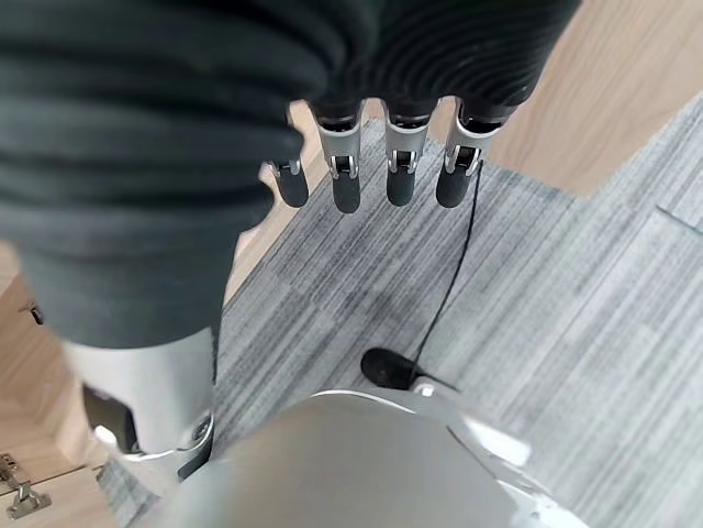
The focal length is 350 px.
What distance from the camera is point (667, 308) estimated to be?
54.7cm

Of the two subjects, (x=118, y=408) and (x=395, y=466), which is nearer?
(x=118, y=408)

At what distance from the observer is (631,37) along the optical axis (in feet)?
1.000

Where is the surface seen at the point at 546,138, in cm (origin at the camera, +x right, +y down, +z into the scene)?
(28.7, -19.0, 46.8)

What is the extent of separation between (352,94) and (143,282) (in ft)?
0.221

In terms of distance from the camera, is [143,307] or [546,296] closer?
[143,307]

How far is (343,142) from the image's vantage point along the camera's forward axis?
0.156 metres

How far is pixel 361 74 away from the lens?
0.253 feet

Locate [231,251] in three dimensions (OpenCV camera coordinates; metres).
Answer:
(-0.019, -0.005, 0.065)

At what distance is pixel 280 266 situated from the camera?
648 mm

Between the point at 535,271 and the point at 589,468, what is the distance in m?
0.316

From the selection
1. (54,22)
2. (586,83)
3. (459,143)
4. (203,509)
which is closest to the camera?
(54,22)

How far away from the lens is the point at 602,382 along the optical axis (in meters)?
0.548

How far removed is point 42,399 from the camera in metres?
0.607

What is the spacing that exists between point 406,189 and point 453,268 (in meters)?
0.438

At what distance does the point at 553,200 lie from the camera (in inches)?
23.27

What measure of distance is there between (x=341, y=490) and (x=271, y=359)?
20.25 inches

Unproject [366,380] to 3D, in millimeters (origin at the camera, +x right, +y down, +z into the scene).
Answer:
(58, 175, 603)

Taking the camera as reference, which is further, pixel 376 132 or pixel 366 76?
pixel 376 132

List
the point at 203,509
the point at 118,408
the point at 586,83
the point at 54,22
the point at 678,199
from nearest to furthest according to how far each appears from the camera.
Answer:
the point at 54,22, the point at 118,408, the point at 203,509, the point at 586,83, the point at 678,199

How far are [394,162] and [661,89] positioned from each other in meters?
0.350

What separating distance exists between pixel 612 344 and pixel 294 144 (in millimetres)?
674

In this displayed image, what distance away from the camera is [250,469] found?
13.4 centimetres
